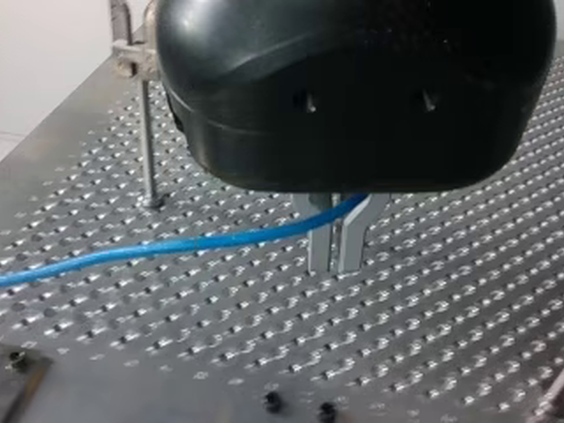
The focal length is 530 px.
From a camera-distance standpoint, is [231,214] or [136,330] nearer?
[136,330]

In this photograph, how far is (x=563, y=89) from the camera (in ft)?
2.14

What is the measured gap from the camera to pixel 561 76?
68.1 centimetres

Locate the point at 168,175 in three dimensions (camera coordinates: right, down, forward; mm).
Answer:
(-94, -30, 445)

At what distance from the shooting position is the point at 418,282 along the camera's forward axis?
37.1 centimetres

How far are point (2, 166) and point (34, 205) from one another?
0.203ft

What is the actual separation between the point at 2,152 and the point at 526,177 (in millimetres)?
1581

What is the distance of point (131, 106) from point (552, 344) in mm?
415

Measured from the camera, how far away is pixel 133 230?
39.0 cm

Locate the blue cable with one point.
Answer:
[133, 256]

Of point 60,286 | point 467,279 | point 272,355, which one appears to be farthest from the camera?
point 467,279

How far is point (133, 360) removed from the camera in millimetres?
304

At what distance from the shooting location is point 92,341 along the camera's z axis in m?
0.31

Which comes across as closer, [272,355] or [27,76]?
[272,355]

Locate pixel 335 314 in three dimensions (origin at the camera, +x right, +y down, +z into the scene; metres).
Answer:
(0.035, 0.066, 0.343)

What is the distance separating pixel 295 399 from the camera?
293 millimetres

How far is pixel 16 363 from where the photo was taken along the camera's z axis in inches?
11.38

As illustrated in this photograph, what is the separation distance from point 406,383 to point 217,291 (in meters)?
0.13
